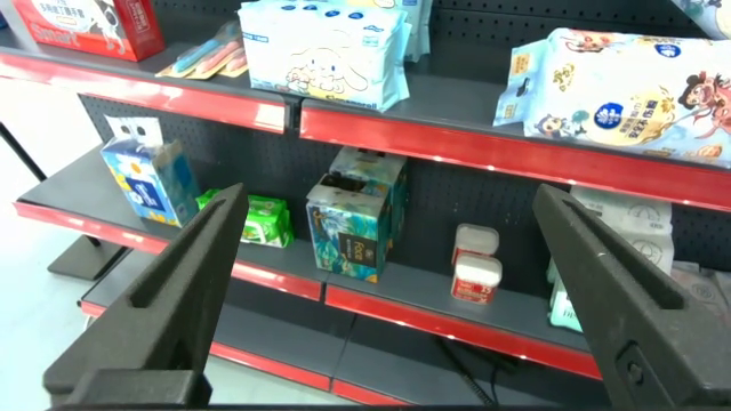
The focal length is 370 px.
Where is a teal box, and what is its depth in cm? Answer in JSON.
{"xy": [346, 211], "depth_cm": 64.3}
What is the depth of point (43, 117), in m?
1.515
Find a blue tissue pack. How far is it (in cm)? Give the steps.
Position in the image: (151, 170)
Edge pixels: (120, 186), (182, 150)
Size in pixels = √((182 − 120)² + (186 − 150)²) = 72 px
Physical size ≈ 15.4 cm
Depth = focal length × physical size ÷ size in pixels = 370 × 15.4 ÷ 72 = 79.1 cm
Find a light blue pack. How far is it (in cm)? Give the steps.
Position in the image: (326, 49)
Edge pixels: (244, 45), (402, 61)
Size in pixels = √((402 − 244)² + (61 − 45)²) = 159 px
Physical size ≈ 20.4 cm
Depth = focal length × physical size ÷ size in pixels = 370 × 20.4 ÷ 159 = 47.5 cm
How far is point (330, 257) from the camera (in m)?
0.739
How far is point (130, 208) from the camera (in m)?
0.868
